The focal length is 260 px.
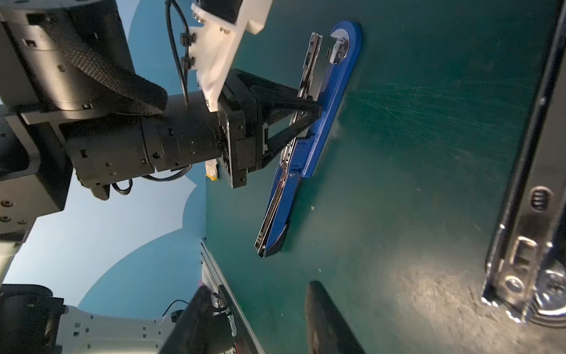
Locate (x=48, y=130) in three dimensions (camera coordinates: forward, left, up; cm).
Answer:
(14.5, 15.0, 2.7)

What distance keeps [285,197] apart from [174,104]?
0.166 metres

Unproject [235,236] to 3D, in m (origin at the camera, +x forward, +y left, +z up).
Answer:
(0.531, 0.099, -0.112)

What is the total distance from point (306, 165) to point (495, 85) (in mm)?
161

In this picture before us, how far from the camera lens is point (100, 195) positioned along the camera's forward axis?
0.605ft

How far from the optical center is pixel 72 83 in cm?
12.9

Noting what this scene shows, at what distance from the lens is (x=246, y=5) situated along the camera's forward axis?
6.06 inches

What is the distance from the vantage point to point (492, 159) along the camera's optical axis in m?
0.156

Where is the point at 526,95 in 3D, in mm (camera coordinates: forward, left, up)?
(140, -121, 39)

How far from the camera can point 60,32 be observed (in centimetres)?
11.3

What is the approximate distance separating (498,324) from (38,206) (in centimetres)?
28.4

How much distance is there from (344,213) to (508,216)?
0.136 meters

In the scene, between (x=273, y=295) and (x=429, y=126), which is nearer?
(x=429, y=126)

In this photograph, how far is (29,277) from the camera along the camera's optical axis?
0.602 metres

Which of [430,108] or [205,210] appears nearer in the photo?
[430,108]

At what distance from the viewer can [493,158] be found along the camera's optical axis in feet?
0.509

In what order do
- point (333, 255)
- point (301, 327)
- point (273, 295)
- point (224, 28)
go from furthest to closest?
point (273, 295)
point (301, 327)
point (333, 255)
point (224, 28)

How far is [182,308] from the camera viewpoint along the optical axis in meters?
0.832

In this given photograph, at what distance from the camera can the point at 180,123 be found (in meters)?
0.178

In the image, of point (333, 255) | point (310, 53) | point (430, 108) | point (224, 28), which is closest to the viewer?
point (224, 28)

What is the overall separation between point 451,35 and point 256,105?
12.9 cm

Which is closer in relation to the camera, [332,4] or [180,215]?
[332,4]

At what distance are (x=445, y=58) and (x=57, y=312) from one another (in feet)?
1.521
